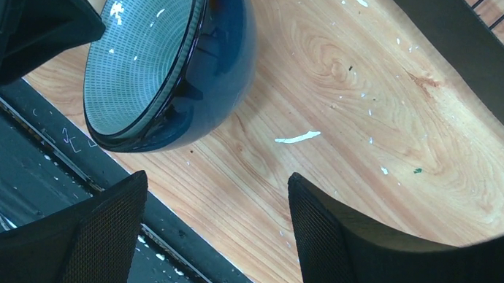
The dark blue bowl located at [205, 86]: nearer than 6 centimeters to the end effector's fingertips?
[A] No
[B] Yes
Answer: B
